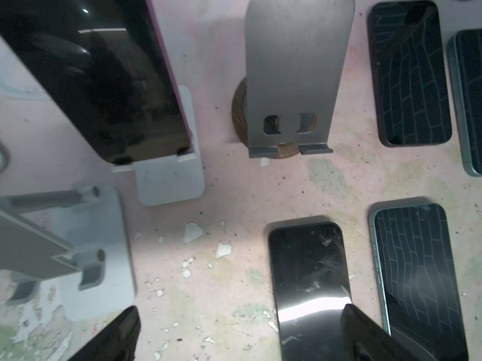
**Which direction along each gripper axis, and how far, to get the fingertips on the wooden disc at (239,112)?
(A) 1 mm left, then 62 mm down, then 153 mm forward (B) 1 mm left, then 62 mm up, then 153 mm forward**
B

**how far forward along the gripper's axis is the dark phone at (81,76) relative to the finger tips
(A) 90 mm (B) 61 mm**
B

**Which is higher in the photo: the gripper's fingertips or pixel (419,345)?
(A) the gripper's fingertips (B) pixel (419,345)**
A

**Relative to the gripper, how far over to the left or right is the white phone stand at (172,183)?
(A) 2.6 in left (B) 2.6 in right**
A

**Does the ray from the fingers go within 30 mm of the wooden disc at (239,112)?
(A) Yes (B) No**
B

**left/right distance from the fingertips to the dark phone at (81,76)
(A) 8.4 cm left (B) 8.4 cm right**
A

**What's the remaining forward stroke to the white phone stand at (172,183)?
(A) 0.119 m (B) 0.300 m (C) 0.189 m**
A

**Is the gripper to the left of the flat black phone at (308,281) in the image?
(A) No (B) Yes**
B

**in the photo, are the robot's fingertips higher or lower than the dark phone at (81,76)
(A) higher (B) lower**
B

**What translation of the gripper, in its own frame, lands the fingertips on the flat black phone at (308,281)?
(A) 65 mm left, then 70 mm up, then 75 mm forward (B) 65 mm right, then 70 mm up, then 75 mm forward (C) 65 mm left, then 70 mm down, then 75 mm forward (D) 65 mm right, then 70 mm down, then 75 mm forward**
D

